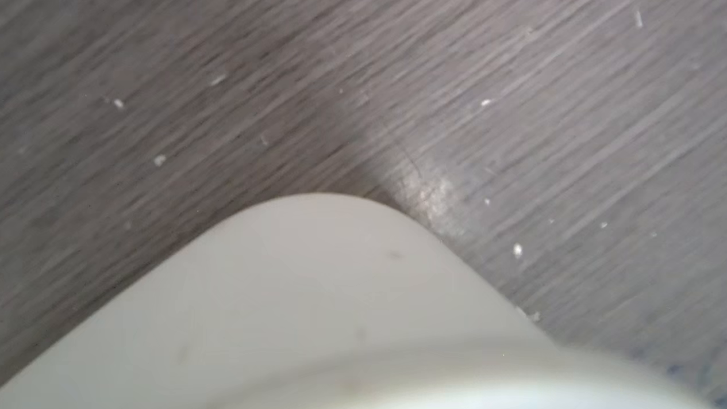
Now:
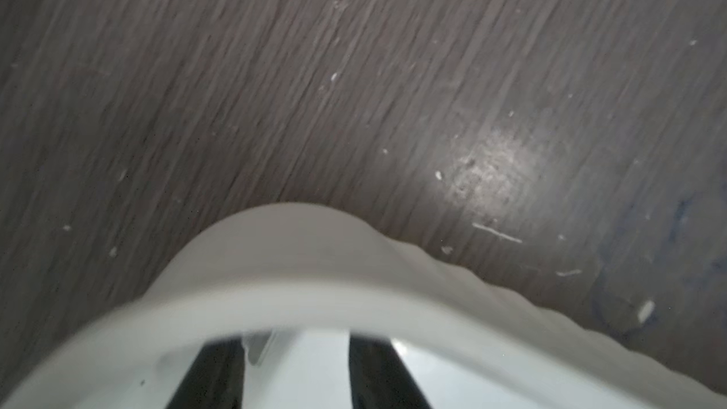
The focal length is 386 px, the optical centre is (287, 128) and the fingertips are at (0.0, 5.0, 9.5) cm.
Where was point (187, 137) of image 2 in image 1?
[311, 79]
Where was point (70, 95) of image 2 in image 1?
out of view
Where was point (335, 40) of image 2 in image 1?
[508, 67]
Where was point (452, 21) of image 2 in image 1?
[610, 112]
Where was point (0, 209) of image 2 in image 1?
[44, 36]
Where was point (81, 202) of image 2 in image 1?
[153, 83]
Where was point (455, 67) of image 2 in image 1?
[587, 157]
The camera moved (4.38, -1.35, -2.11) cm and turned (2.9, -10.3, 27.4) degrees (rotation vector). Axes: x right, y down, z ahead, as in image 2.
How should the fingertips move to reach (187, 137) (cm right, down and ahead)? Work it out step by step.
Match in image 1: (311, 79)
Lens distortion: small
Corrected for the turn = (311, 79) rotated by (-2.9, 10.3, -27.4) degrees = (358, 75)
Disparity in x = 358 - 187 = 171 px
Pixels from centre = 358 - 287 = 71 px
Depth = (focal length × move right - pixels from centre × move ahead) / disparity = (386 × 4.38 - 71 × (-2.11)) / 171 = (1690.68 - (-149.81)) / 171 = 1840.49 / 171 = 10.8 cm
Right of the camera = (x - centre x) × depth / focal length = (187 - 287) × 10.8 / 386 = -2.8 cm
Down from the camera = (y - centre y) × depth / focal length = (137 - 128) × 10.8 / 386 = 0.3 cm
From the fingertips = (right, down, depth) - fingertips = (-2.8, 0.3, 10.8) - (0.0, 5.0, 9.5) = (-2.8, -4.7, 1.3) cm
Between the fingers? no
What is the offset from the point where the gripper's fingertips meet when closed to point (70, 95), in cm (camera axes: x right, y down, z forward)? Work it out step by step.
Match in image 1: out of view, so can't triangulate
Depth ≈ 10.4 cm
Right of the camera = (x - centre x) × depth / focal length = (70 - 287) × 10.4 / 386 = -5.8 cm
Down from the camera = (y - centre y) × depth / focal length = (95 - 128) × 10.4 / 386 = -0.9 cm
From the fingertips = (right, down, depth) - fingertips = (-5.8, -0.9, 10.4) - (0.0, 5.0, 9.5) = (-5.8, -5.9, 0.9) cm
Between the fingers? no
